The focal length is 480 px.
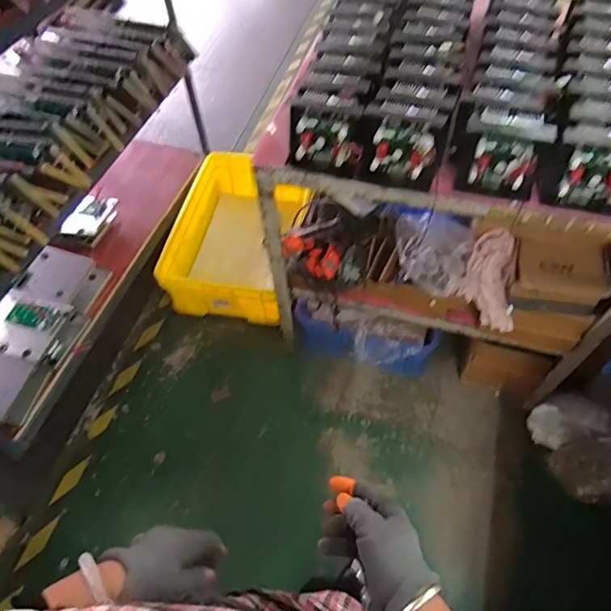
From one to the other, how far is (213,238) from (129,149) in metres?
0.501

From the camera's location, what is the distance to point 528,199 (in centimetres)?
82.9

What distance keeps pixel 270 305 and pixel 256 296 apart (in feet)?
0.173

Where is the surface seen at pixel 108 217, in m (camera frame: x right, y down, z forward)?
(-0.649, -0.292, 1.567)

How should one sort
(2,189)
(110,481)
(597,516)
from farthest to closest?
(110,481) → (597,516) → (2,189)

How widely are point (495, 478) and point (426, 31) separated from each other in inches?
43.76

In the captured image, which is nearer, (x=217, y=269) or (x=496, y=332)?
(x=496, y=332)

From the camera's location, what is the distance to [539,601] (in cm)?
104.7

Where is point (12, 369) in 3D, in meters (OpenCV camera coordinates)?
(-0.790, 0.173, 1.282)

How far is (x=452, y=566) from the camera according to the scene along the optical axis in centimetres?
122.7

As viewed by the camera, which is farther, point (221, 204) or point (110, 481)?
point (221, 204)

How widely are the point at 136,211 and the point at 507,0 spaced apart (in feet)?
4.076

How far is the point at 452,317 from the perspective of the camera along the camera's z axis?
1.156 m

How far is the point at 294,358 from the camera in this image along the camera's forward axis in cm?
150.7

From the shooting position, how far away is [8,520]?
45.31 inches

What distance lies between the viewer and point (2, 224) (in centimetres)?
103.4

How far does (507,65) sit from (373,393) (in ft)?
3.089

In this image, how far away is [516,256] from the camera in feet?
3.378

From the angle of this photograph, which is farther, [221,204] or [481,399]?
[221,204]

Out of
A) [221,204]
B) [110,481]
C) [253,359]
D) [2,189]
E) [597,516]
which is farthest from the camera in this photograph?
[221,204]

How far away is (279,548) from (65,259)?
1.053m

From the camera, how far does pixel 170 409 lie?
1.440m

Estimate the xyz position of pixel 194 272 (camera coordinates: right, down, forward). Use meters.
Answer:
(-0.441, -0.130, 1.886)
